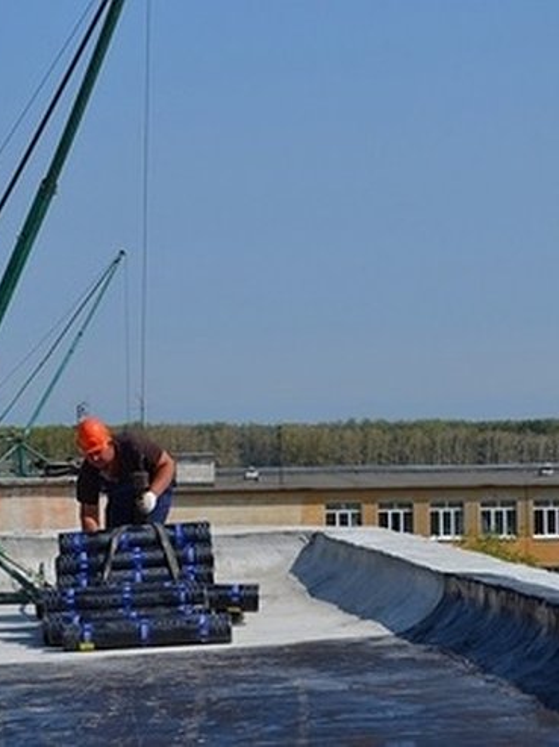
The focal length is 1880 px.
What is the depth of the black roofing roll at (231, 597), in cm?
1200.0
